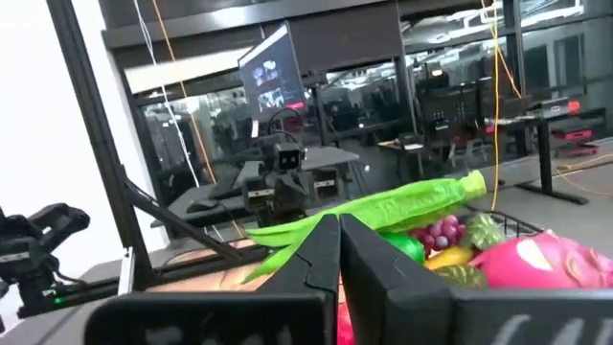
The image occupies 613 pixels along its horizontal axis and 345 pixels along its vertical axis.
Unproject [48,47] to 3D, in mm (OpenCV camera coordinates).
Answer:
(-2211, -1042, 2567)

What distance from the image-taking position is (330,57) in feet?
11.284

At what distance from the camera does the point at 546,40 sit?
3.629m

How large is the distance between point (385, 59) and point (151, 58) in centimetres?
258.3

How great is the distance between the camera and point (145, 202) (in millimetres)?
695

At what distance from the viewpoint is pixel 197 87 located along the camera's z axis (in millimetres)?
3482

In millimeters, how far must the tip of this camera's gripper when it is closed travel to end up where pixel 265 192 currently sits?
481

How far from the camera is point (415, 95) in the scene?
12.224ft

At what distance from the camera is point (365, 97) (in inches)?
147.40

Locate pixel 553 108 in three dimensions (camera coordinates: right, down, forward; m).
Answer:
(1.853, -0.486, 2.359)

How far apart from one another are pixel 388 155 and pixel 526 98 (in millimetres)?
1586

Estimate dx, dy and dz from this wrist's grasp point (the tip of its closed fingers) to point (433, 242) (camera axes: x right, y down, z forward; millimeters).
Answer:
(145, 72, 286)

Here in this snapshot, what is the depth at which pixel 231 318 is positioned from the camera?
3.5 cm

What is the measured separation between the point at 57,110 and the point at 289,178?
9.797ft

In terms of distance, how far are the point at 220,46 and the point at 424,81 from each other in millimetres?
2379

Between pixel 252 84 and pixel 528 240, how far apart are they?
128.3 cm

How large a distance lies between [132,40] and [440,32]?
3.413 metres

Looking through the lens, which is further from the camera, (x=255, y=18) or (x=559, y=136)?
(x=559, y=136)

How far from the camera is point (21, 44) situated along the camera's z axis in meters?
2.367

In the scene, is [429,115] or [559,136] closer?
[429,115]

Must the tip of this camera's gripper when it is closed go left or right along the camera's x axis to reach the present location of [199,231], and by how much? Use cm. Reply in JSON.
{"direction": "left", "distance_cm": 27.5}

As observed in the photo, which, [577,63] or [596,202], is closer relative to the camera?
[596,202]

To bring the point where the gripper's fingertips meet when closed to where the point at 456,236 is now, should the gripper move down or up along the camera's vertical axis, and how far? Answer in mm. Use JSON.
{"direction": "down", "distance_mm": 64}

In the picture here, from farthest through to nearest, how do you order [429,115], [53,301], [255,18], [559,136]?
[559,136]
[255,18]
[429,115]
[53,301]

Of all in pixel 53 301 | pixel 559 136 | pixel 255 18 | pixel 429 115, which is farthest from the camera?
pixel 559 136

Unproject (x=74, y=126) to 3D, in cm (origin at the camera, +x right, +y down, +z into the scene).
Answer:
(-215.3, -41.5, 277.2)

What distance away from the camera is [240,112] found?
354.9 centimetres
